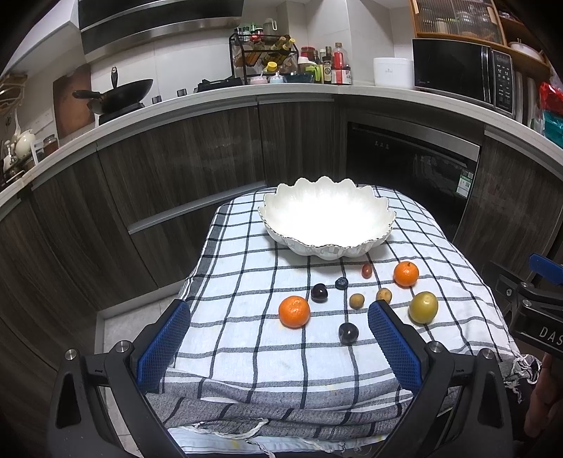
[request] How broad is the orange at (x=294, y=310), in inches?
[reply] 1.7
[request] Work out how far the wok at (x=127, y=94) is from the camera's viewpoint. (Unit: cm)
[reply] 54.5
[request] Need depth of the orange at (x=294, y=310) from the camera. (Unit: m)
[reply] 0.276
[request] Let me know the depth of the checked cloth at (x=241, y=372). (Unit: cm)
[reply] 23.5
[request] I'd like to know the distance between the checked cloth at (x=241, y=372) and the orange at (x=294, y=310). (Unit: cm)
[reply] 10.9
